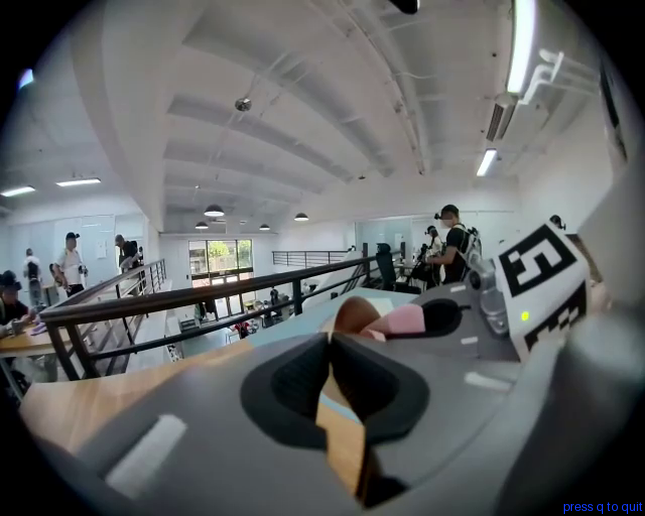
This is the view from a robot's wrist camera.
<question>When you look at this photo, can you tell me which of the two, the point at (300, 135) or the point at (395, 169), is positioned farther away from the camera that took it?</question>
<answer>The point at (395, 169).</answer>
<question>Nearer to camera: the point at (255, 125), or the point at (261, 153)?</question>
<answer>The point at (255, 125).</answer>
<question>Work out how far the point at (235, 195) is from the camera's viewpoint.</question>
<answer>5.62 meters.</answer>
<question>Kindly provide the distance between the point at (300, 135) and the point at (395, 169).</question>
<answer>3.45 meters.</answer>
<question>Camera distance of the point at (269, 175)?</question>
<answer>4.64 meters.</answer>
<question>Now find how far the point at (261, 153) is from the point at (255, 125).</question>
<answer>1.09 meters.</answer>
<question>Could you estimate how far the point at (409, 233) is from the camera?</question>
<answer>5.07 meters.</answer>
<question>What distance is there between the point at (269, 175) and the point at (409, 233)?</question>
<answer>5.31 meters.</answer>
